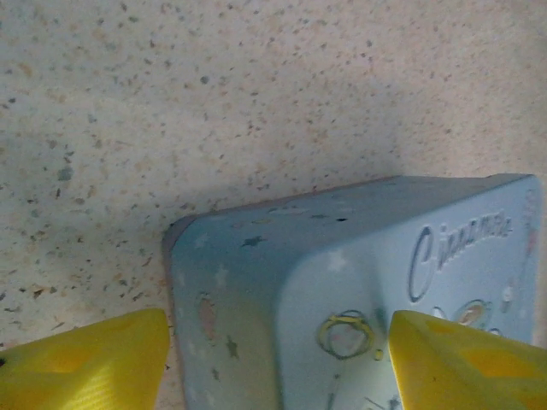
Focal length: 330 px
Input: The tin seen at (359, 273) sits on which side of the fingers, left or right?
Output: right
